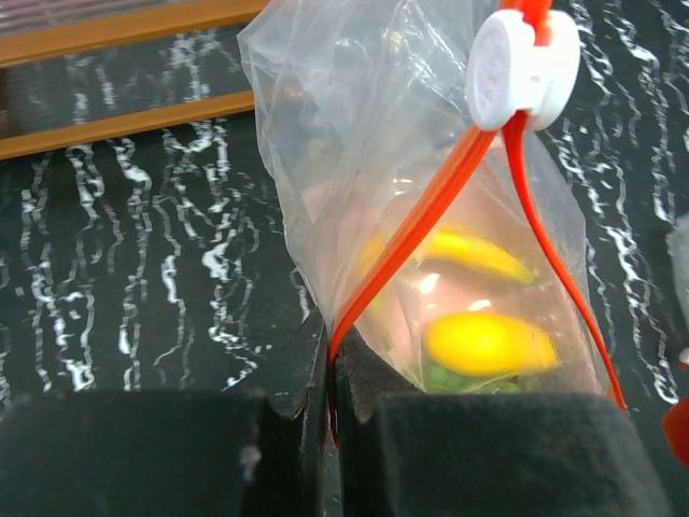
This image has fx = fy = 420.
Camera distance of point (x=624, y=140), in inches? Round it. 19
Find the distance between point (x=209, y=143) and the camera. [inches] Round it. 19
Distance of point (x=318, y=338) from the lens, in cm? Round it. 11
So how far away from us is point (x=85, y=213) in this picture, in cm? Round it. 47
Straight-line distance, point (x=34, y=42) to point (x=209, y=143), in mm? 182
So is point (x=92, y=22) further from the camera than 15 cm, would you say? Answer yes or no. yes
